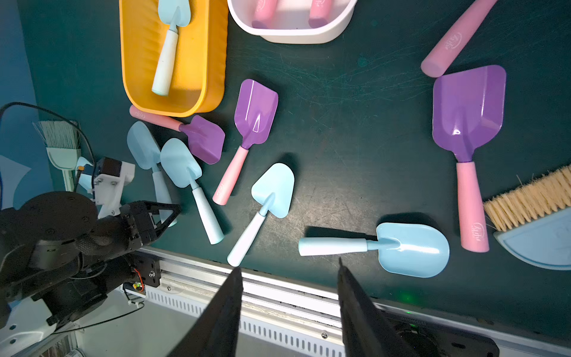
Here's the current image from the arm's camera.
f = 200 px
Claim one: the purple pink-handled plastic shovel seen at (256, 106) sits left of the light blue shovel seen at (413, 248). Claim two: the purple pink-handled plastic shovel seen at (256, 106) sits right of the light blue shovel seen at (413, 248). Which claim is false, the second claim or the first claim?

the second claim

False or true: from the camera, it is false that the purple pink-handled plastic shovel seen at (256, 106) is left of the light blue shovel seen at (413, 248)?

false

